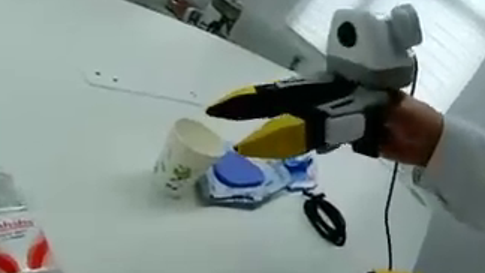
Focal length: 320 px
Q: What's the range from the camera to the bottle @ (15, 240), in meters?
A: 0.176
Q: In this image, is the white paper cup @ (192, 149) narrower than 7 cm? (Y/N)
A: Y
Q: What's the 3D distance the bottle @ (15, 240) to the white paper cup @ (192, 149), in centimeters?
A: 21.0
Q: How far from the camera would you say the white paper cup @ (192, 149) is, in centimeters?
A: 34.3
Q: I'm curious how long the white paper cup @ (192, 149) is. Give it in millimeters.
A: 90
